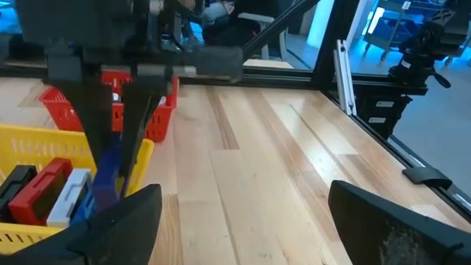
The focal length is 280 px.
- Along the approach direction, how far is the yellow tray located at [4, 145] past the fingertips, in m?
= 0.140
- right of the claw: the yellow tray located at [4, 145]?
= Nope
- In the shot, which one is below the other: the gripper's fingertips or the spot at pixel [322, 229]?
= The spot at pixel [322, 229]
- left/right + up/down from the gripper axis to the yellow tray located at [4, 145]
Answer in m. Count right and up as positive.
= [-0.212, -0.033]
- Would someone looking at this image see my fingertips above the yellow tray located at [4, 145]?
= Nope
